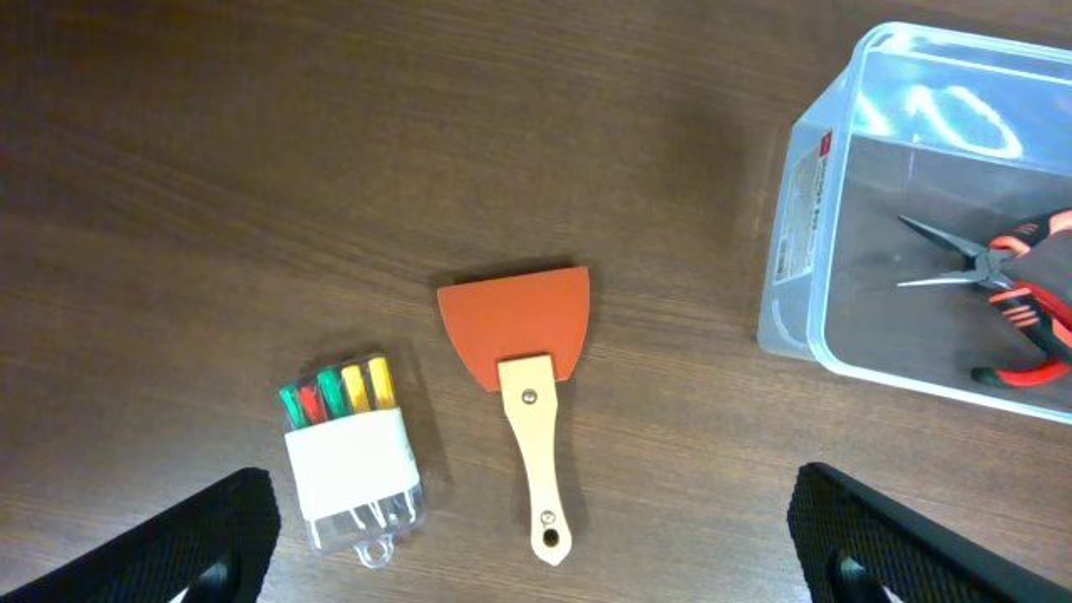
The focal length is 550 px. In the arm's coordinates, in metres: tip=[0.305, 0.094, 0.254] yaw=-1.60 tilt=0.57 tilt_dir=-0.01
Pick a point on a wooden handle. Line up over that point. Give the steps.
Wooden handle: pixel (526, 376)
Going straight down, the gripper lands at: (539, 401)
Gap right in the image ≈ -0.007 m
Gap up in the image ≈ 0.016 m
Image right, in the arm's axes = (cos(yaw), sin(yaw)) = (cos(-1.60), sin(-1.60)) = (-0.029, -1.000)
Image up, in the arm's axes = (-sin(yaw), cos(yaw)) = (1.000, -0.029)
Move = gap right × image right + gap up × image up = -0.007 × (-0.029, -1.000) + 0.016 × (1.000, -0.029) = (0.016, 0.007) m
Target = tip + move = (0.305, 0.094) + (0.016, 0.007) = (0.321, 0.101) m
Length of the move = √(0.016² + 0.007²) = 0.017 m
Already lined up (within 0.02 m)? 0.017 < 0.02, so yes
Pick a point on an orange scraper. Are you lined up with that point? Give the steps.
Orange scraper: pixel (515, 319)
Going straight down, the gripper lands at: (539, 401)
Gap right in the image ≈ -0.016 m
Gap up in the image ≈ 0.052 m
Image right, in the arm's axes = (cos(yaw), sin(yaw)) = (cos(-1.60), sin(-1.60)) = (-0.029, -1.000)
Image up, in the arm's axes = (-sin(yaw), cos(yaw)) = (1.000, -0.029)
Move = gap right × image right + gap up × image up = -0.016 × (-0.029, -1.000) + 0.052 × (1.000, -0.029) = (0.052, 0.014) m
Target = tip + move = (0.305, 0.094) + (0.052, 0.014) = (0.357, 0.108) m
Length of the move = √(0.052² + 0.014²) = 0.054 m
Lined up (within 0.02 m)? 0.054 ≥ 0.02, so no
